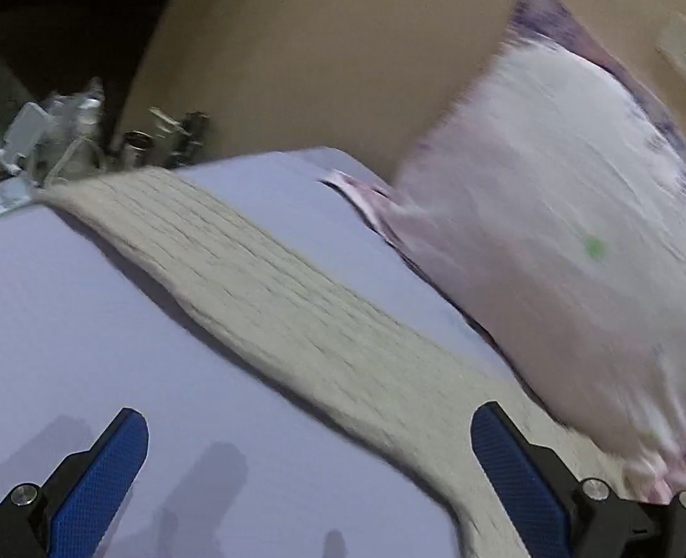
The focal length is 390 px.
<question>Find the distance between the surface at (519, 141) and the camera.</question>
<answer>33.9 cm</answer>
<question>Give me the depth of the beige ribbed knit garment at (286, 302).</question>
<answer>22.7 cm</answer>
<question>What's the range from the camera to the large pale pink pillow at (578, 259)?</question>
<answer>31.3 cm</answer>
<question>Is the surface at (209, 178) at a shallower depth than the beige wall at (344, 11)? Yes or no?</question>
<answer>yes</answer>
